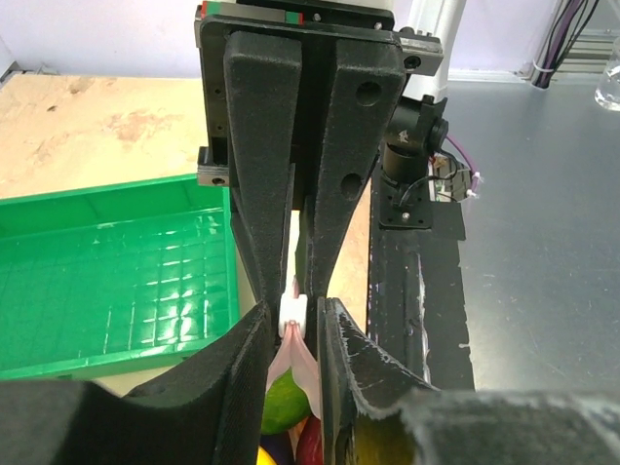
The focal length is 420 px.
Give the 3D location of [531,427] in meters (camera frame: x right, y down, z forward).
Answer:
(0.017, 0.015, 0.030)

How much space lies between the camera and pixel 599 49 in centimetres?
79.2

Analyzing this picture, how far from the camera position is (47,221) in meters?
0.56

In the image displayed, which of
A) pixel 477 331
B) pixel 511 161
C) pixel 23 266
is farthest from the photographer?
pixel 511 161

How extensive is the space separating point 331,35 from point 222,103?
4.6cm

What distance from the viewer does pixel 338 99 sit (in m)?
0.12

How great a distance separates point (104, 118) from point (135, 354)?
1.617 ft

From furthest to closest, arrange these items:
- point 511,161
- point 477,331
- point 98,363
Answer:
1. point 511,161
2. point 477,331
3. point 98,363

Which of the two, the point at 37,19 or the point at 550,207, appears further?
the point at 37,19

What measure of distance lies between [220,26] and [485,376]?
1.407 ft

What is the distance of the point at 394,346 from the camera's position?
457mm

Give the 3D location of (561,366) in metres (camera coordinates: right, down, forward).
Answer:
(0.266, 0.141, 0.431)

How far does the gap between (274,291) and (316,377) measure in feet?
0.12

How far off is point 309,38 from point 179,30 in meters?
0.78

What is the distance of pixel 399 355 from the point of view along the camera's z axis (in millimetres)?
450

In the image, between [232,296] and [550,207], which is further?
[550,207]

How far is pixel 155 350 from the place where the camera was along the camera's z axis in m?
0.41

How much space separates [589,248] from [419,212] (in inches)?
8.61

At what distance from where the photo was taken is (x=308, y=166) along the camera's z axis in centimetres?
14.3

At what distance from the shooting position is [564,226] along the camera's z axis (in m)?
0.54

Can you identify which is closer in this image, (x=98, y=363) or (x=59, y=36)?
(x=98, y=363)

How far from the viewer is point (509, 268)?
507 millimetres

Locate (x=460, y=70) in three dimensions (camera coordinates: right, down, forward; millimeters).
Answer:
(279, -300, 767)
